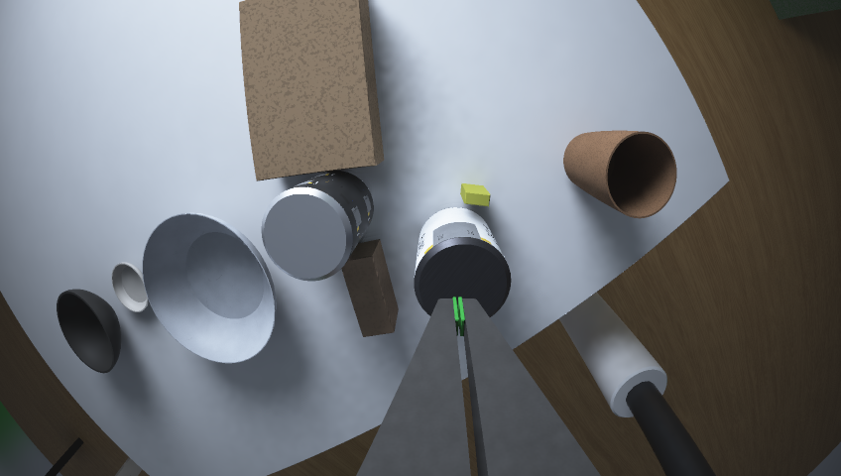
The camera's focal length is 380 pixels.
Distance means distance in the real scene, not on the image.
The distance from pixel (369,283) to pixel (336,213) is 99 millimetres.
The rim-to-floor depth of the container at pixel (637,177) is 105 millimetres.
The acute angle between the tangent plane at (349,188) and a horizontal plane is 90°.
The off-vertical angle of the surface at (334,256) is 90°.
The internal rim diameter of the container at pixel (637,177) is 64 millimetres.
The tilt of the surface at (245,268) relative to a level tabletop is 0°.
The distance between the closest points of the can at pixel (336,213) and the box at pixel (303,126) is 4 millimetres.
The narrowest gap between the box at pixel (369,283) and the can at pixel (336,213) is 5 millimetres.
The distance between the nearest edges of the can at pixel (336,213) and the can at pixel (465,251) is 50 millimetres.
